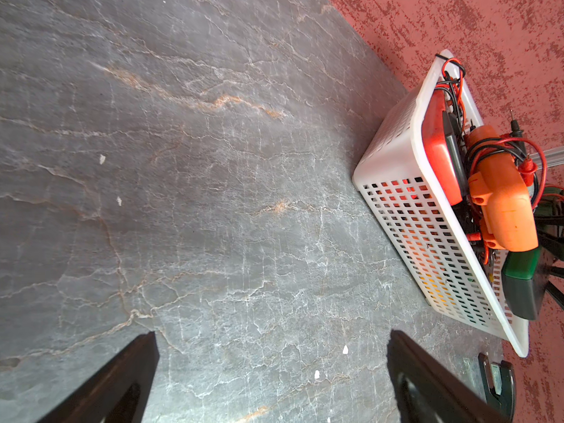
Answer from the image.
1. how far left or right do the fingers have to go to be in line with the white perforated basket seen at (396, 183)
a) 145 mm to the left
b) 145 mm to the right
b
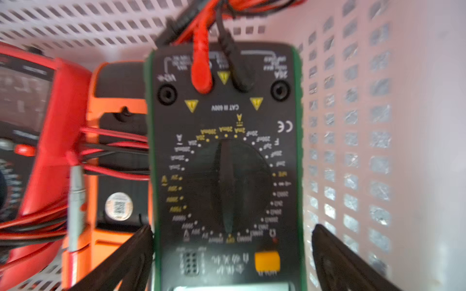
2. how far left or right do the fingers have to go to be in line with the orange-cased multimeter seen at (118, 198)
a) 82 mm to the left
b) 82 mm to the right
a
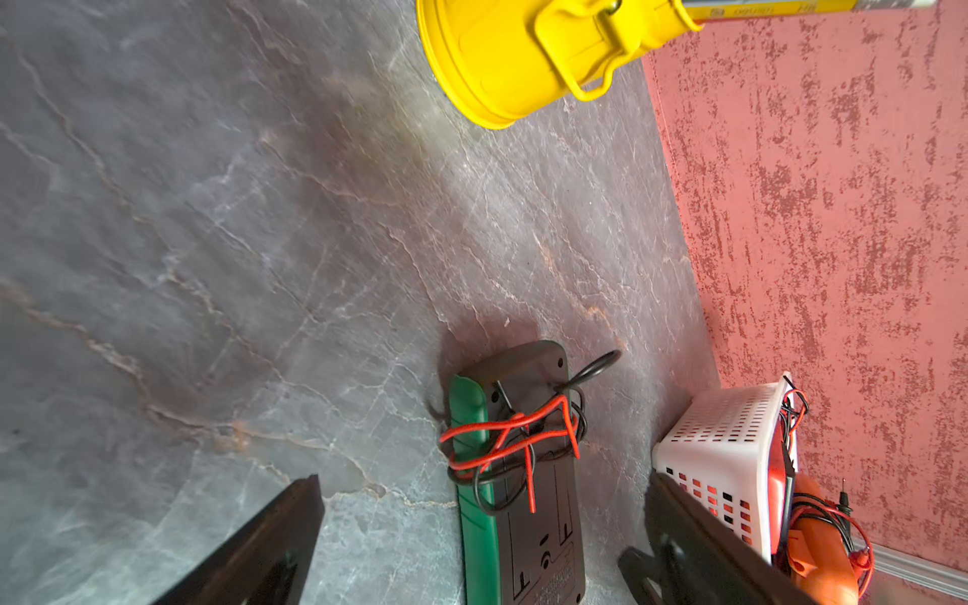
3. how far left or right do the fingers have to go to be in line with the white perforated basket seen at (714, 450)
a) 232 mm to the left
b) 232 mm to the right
b
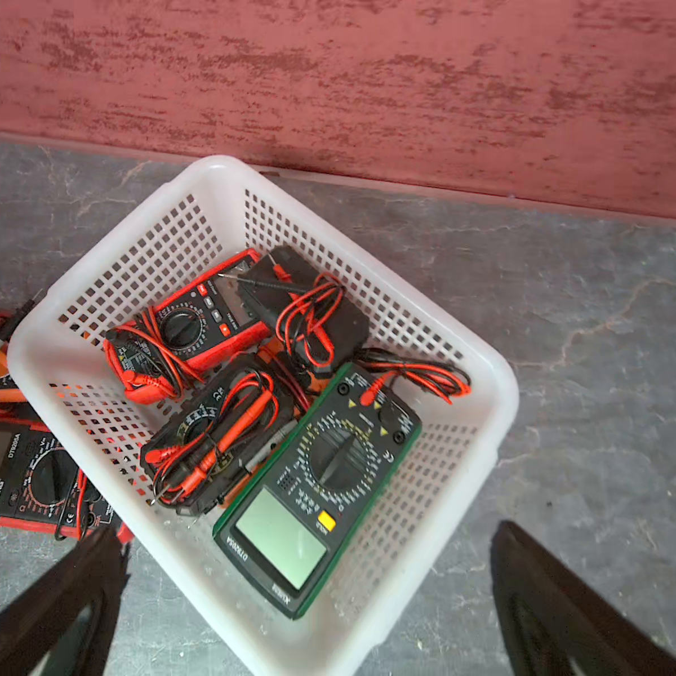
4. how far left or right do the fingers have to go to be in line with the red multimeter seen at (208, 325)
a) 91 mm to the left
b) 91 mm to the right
a
